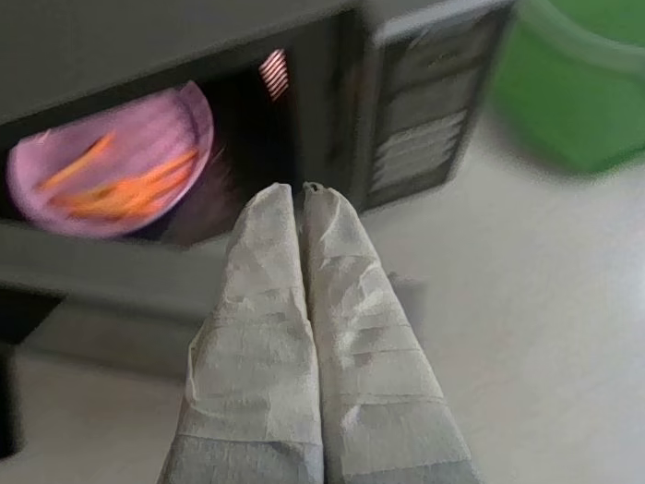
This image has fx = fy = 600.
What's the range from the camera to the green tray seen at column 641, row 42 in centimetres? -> 70.0 cm
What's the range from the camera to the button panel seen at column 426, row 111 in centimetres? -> 45.2 cm
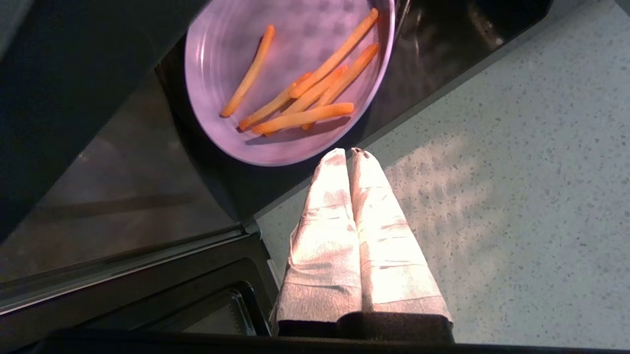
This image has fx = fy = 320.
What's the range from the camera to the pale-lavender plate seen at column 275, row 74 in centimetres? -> 27.7 cm
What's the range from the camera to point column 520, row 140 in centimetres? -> 25.4 cm
